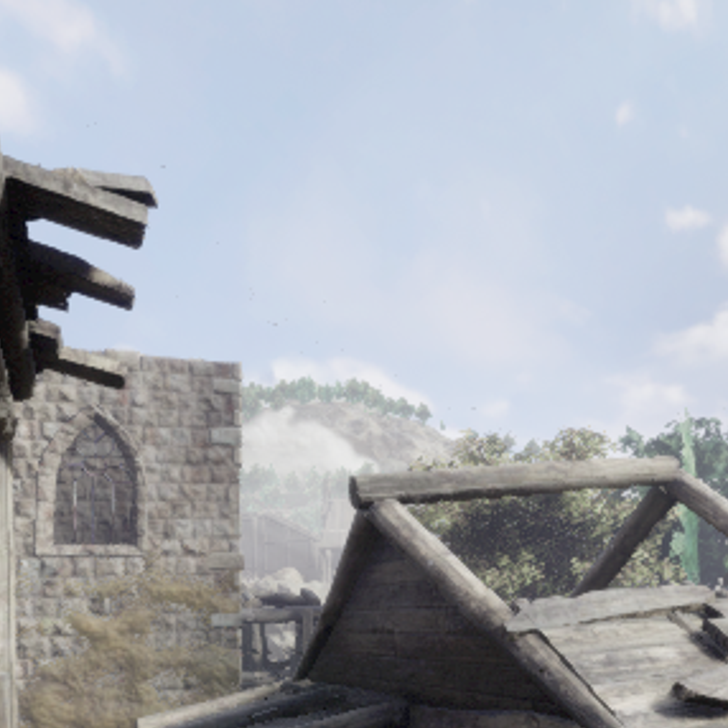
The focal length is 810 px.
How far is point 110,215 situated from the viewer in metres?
5.99

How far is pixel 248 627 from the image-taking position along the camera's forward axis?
99.5 ft

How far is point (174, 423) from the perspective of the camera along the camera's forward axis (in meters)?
19.7

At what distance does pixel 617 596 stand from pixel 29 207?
20.0 ft

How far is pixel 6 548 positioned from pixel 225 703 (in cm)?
588

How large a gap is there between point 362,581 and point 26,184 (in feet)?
21.6

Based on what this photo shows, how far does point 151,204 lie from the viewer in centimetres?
669

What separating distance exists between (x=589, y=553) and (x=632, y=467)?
19340mm

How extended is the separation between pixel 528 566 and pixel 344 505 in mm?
35137

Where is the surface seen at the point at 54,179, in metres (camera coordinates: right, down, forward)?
(-1.82, -1.04, 5.89)

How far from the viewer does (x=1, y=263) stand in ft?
21.4

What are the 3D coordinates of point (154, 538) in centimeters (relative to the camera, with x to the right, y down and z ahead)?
(-447, 399, 1874)

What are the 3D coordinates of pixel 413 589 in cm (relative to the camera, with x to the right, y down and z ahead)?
(60, 268, 937)

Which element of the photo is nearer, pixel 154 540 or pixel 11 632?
pixel 11 632

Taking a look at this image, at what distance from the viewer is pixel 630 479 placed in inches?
447

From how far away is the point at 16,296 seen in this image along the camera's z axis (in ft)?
23.3

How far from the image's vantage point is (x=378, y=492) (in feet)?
33.3

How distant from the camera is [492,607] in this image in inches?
308

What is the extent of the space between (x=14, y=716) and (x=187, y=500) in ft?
35.9
